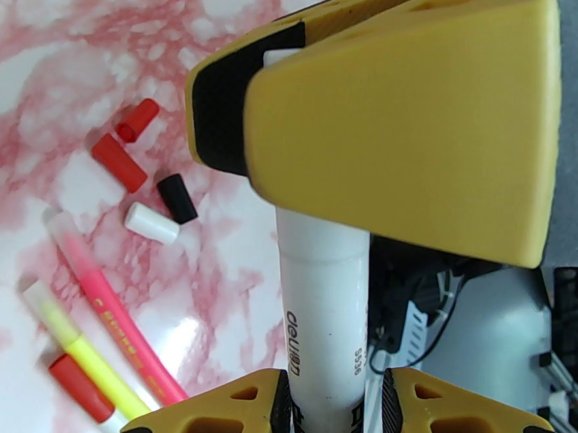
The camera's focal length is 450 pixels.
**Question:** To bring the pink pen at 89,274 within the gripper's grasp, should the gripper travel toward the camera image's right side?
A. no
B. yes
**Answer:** A

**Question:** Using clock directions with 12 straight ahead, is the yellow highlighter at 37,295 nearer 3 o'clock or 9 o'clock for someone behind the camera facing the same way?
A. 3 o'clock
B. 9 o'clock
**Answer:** B

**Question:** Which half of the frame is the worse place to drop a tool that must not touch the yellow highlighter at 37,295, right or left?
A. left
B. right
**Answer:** A

